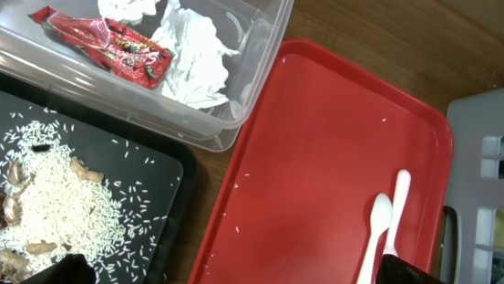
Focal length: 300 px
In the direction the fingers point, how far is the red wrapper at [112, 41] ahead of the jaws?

25.3 centimetres

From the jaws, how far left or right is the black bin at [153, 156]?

8.8 centimetres to the left

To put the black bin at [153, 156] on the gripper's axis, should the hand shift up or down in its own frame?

Down

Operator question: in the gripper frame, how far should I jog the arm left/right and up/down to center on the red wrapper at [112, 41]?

12.5 centimetres to the left, then 5.3 centimetres up

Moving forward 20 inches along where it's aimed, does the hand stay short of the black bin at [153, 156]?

No

